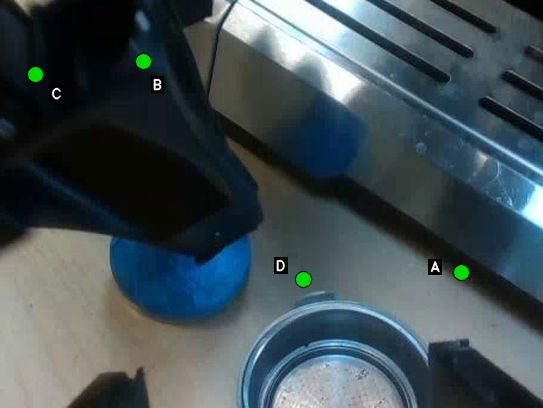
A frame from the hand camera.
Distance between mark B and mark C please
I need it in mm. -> approx. 19 mm
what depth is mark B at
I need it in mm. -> approx. 110 mm
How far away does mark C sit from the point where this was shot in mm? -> approx. 115 mm
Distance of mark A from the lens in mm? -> approx. 274 mm
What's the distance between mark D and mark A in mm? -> approx. 60 mm
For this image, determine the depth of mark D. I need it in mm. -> approx. 269 mm
